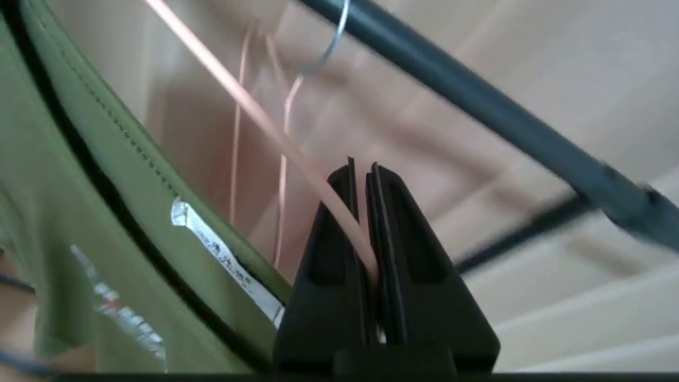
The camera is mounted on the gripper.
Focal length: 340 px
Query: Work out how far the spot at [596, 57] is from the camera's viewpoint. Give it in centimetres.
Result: About 35.7 cm
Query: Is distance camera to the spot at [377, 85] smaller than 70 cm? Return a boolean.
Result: True
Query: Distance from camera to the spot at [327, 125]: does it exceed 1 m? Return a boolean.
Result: False
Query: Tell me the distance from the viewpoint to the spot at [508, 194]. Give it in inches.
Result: About 21.3 in
